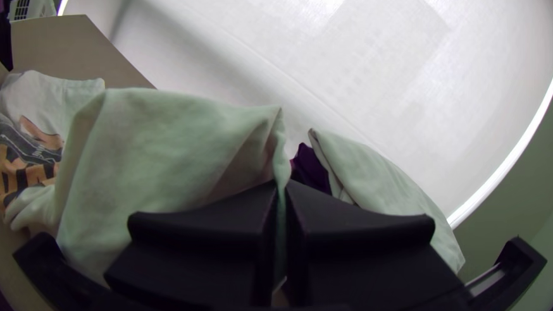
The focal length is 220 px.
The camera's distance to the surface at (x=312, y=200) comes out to 6.9 cm.
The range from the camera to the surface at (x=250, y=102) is 50.8 cm.
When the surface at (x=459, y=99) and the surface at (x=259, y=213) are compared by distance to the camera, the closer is the surface at (x=259, y=213).
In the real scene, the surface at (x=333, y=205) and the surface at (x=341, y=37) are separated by 45.2 cm, point to point.
